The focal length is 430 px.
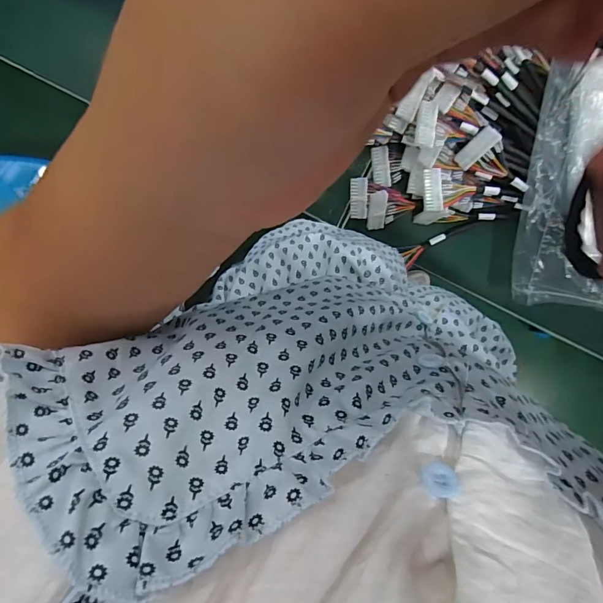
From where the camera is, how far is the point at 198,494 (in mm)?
135

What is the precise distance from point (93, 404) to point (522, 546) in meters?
0.158

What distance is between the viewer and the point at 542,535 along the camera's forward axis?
14.4 centimetres

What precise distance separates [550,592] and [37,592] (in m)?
0.151

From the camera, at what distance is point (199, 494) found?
135 mm

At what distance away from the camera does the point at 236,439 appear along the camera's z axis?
149 millimetres

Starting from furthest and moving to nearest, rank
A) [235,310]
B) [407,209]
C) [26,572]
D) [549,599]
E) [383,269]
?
1. [407,209]
2. [383,269]
3. [235,310]
4. [549,599]
5. [26,572]

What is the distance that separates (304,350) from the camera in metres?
0.178

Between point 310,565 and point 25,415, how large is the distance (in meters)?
0.106

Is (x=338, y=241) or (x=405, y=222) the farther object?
(x=405, y=222)

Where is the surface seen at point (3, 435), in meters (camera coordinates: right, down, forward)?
(-0.096, 0.043, 0.137)

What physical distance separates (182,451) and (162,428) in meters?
0.010

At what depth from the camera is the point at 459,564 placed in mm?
130

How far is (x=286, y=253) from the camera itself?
357mm

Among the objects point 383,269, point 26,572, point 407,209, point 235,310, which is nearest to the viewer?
point 26,572

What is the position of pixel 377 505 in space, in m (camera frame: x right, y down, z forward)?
(0.024, 0.065, 0.136)

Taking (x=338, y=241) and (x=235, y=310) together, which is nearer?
(x=235, y=310)

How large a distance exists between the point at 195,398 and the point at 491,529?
0.110 m

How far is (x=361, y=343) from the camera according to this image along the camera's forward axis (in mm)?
218

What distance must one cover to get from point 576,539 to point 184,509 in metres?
0.131

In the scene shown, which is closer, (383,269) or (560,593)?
(560,593)

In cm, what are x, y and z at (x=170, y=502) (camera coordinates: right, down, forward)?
(-4.0, 6.2, 13.1)

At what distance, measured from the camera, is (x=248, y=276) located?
35.7 centimetres
